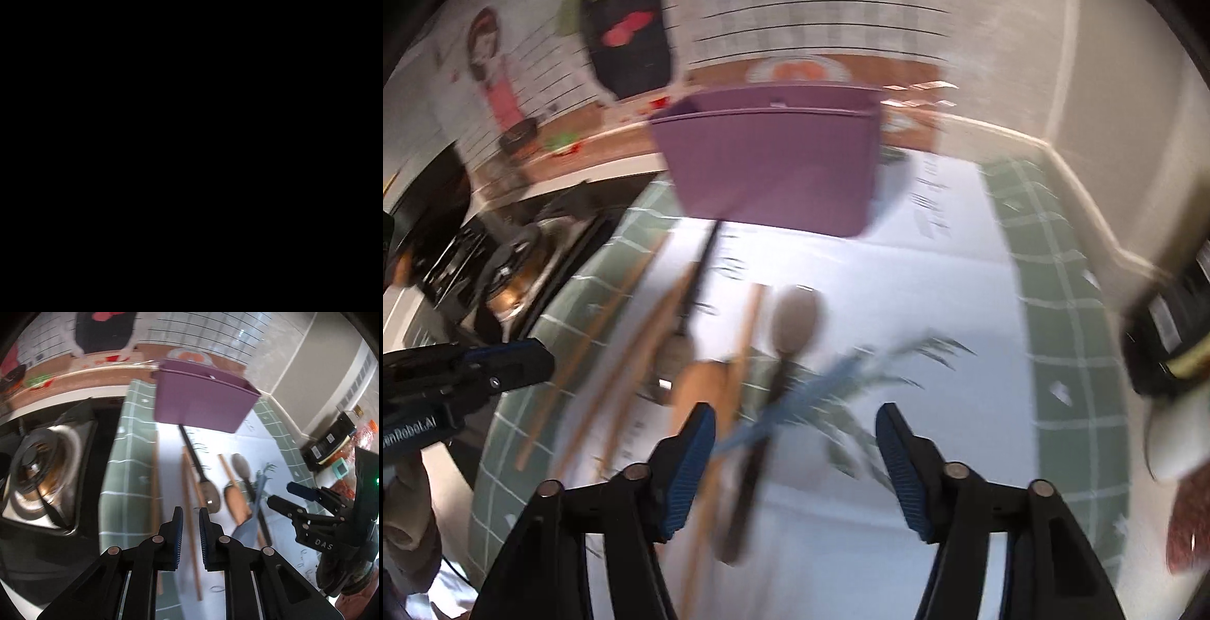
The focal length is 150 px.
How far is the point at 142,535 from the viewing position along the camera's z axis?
0.15 m

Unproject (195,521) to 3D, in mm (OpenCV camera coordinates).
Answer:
(7, 64, 178)

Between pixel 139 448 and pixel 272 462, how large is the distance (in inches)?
10.73

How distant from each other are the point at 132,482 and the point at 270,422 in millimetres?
398

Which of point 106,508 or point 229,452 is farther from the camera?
point 229,452

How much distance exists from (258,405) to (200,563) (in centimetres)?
46.2

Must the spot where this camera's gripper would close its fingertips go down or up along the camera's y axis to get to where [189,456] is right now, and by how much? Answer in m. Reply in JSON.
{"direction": "up", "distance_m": 0.059}

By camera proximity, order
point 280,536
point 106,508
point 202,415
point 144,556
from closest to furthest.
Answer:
point 144,556, point 106,508, point 280,536, point 202,415

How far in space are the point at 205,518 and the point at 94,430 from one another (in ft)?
0.74

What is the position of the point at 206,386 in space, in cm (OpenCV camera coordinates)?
(2.7, -13.2, 19.8)

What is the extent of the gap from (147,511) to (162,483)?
0.04 meters

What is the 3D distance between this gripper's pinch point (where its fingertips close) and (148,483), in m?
0.08

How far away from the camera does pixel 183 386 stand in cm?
19.6

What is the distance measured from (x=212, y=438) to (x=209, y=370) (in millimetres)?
141

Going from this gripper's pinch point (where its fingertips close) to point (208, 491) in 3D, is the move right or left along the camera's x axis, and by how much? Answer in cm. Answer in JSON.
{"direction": "right", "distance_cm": 2.8}

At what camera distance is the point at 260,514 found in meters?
0.21

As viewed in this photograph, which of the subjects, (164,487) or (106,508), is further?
(164,487)

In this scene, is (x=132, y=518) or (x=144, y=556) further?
(x=132, y=518)

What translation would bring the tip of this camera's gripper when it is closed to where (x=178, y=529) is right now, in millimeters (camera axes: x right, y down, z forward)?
(-7, 3, -41)

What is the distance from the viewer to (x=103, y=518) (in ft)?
0.44

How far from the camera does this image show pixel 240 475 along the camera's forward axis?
0.24 m

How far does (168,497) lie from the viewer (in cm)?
18.7

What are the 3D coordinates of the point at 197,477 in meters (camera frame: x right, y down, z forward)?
(0.012, 0.009, 0.216)

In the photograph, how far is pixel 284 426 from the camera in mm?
357

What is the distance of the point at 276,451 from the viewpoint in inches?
12.29

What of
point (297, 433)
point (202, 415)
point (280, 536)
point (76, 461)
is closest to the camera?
point (76, 461)

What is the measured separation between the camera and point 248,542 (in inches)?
6.62
